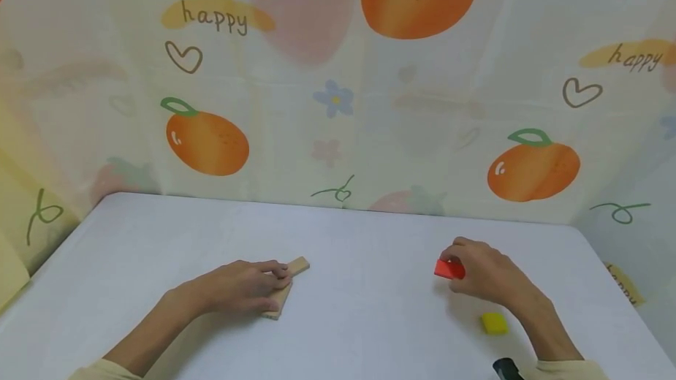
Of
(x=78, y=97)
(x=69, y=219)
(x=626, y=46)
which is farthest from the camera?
(x=69, y=219)

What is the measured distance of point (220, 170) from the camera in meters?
0.70

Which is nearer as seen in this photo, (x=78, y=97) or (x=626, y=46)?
(x=626, y=46)

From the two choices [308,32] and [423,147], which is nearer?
[308,32]

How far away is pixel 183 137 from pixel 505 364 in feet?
2.10

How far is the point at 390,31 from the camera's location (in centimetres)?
48.0

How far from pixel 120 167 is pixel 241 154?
262mm

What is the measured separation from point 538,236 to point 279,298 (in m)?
0.54

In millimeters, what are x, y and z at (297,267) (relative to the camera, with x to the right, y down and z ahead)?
(-69, 148, 616)

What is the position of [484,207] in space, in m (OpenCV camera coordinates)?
(0.307, 0.039, 0.743)

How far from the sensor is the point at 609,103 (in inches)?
21.66

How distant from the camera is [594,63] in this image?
0.51 m

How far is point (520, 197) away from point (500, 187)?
48 mm

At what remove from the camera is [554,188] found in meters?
0.67

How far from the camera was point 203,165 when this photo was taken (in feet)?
2.29

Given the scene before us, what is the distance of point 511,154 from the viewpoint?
25.32 inches

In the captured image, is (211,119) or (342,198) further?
(342,198)

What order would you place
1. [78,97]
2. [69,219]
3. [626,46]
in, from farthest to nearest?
[69,219], [78,97], [626,46]

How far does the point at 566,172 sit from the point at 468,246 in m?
0.30

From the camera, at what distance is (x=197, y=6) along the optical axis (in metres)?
0.47

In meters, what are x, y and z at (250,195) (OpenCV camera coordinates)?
(-0.186, 0.012, 0.751)

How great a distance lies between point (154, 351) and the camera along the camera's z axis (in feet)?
1.38

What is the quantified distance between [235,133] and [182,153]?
0.13 meters
